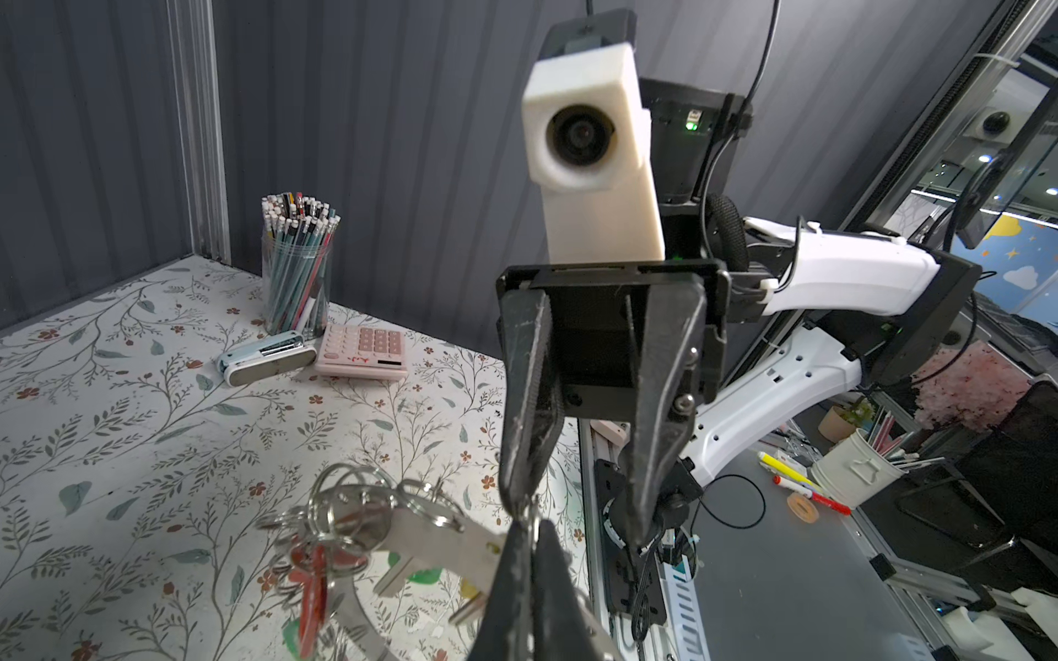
camera to the pencil cup distance pls
Report lengths in cm. Answer: about 50.7 centimetres
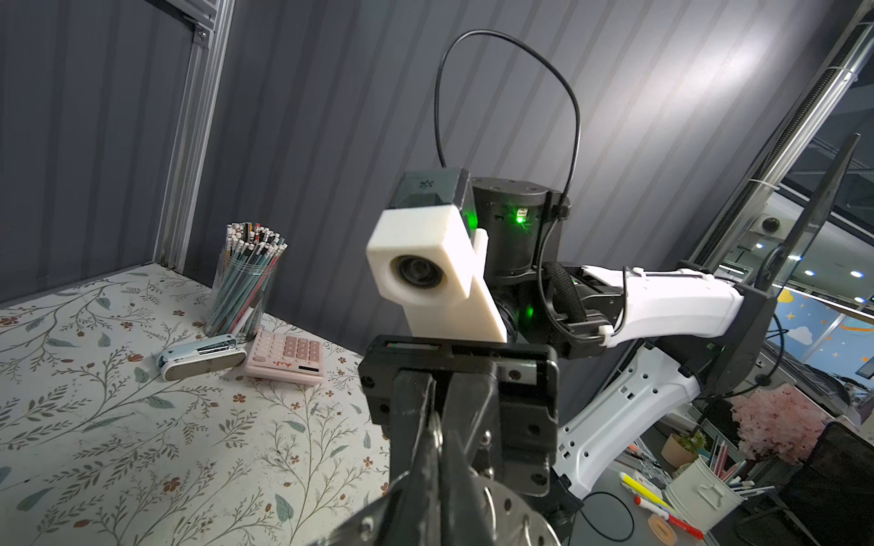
camera to the stapler distance pls
Report lengths in cm. Answer: about 45.0 centimetres
